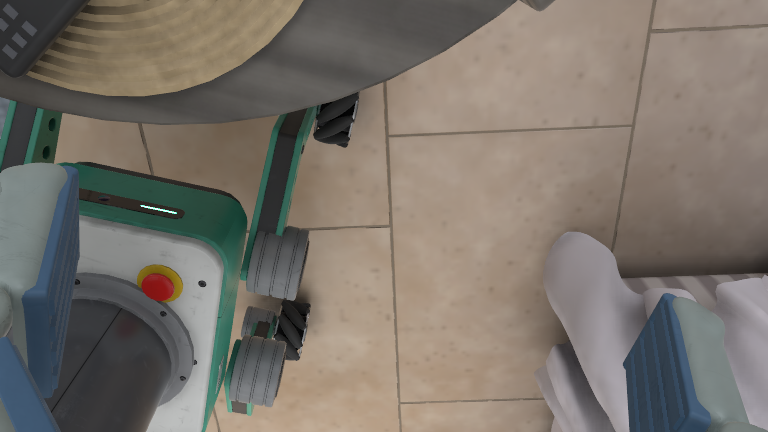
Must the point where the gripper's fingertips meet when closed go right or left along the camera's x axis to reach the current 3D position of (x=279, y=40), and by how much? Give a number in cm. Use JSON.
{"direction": "left", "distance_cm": 6.3}

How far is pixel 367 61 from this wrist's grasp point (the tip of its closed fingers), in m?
0.251

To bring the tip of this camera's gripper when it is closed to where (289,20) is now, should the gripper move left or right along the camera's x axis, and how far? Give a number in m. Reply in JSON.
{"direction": "left", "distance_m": 0.056}

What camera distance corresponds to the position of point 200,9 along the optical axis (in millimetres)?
334

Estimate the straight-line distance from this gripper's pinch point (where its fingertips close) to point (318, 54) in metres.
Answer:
0.254

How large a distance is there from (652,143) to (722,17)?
21.0 cm

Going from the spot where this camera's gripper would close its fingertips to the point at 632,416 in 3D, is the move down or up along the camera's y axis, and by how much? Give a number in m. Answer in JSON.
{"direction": "down", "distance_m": 0.028}

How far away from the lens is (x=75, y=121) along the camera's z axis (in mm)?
924

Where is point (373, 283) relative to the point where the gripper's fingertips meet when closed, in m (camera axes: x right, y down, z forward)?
(-0.018, 0.116, 0.947)

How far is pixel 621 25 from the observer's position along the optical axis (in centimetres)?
85.2

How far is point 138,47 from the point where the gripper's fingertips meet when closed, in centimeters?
28.8

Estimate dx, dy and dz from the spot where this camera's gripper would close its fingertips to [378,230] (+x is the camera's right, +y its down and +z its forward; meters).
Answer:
(-0.008, 0.013, 0.893)

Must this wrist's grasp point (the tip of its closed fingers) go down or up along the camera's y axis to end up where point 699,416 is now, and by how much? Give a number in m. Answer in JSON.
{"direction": "down", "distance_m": 0.020}

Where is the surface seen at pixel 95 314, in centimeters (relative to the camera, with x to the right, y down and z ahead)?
(-28.8, 9.8, 56.1)

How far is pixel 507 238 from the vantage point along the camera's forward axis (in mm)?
1027

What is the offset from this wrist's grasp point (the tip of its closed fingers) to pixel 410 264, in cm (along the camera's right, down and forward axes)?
(5.1, 7.8, 92.7)

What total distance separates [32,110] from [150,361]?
1.048 feet

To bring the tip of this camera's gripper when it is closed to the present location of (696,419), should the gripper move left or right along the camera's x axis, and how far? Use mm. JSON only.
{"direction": "right", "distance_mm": 53}

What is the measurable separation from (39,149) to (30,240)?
65.9cm

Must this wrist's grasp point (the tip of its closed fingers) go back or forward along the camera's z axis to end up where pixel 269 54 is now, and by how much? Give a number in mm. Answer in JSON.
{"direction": "forward", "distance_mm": 224}
